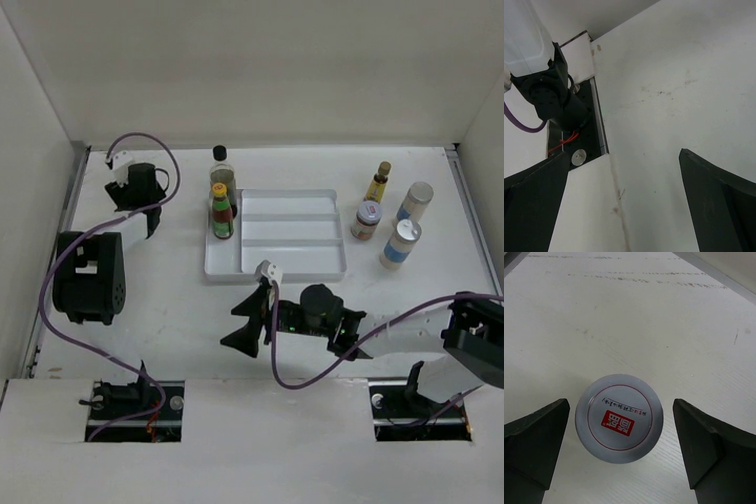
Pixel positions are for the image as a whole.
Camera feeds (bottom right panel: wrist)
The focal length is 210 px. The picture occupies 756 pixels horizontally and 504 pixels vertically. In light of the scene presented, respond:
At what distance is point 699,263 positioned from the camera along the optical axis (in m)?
0.310

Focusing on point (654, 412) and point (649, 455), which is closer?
point (654, 412)

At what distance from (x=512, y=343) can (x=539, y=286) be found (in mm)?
81

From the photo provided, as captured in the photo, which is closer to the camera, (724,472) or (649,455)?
(724,472)

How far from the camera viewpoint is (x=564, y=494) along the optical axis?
206 mm

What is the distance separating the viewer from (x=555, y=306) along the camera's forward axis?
10.00 inches

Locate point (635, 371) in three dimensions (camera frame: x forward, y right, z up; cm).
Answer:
(24.8, 0.6, 0.8)

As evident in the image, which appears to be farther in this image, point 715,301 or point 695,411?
point 715,301

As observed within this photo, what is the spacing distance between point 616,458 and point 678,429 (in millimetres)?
47

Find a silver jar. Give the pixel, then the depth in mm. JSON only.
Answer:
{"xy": [619, 418], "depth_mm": 139}

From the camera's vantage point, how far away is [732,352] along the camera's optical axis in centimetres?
27.3

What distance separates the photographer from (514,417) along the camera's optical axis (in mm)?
217

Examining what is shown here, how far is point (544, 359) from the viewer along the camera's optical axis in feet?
0.775

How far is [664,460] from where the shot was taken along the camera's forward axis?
0.228 metres

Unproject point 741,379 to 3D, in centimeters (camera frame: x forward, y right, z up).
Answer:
(26.5, 14.4, -0.2)

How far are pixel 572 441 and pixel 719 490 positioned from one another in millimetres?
173

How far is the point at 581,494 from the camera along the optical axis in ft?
0.684

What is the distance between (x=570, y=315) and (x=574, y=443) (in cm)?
15.3
